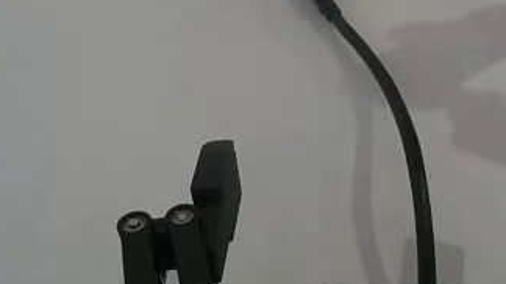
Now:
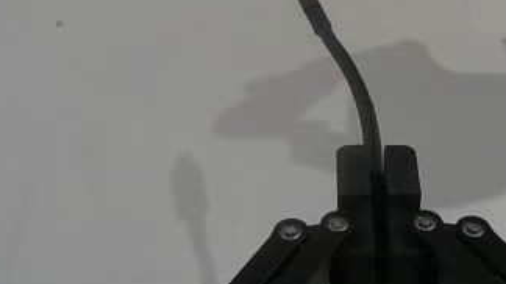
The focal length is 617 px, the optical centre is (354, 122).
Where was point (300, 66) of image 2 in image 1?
[466, 15]
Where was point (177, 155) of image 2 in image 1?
[296, 116]
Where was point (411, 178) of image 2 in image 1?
on the gripper
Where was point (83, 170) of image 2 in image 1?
[174, 123]
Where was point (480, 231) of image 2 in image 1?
on the gripper
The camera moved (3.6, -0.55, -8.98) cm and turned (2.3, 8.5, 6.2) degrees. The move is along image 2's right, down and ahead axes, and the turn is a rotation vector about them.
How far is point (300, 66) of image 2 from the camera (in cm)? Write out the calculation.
Match in image 1: (466, 15)
Lens distortion: small
With the camera's turn undone = (466, 15) rotated by (-2.3, -8.5, -6.2) degrees = (362, 35)
Parallax in x = 362 - 300 = 62 px
Pixels from centre = 362 - 354 = 8 px
Depth = (focal length × move right - pixels from centre × move ahead) / parallax = (617 × 3.6 - 8 × (-8.98)) / 62 = (2221.2 - (-71.84)) / 62 = 2293.04 / 62 = 37.0 cm
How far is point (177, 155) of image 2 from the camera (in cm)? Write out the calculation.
Match in image 1: (296, 116)
Lens distortion: small
With the camera's turn undone = (296, 116) rotated by (-2.3, -8.5, -6.2) degrees = (203, 152)
Parallax in x = 203 - 177 = 26 px
Pixels from centre = 203 - 354 = -151 px
Depth = (focal length × move right - pixels from centre × move ahead) / parallax = (617 × 3.6 - (-151) × (-8.98)) / 26 = (2221.2 - 1355.98) / 26 = 865.22 / 26 = 33.3 cm
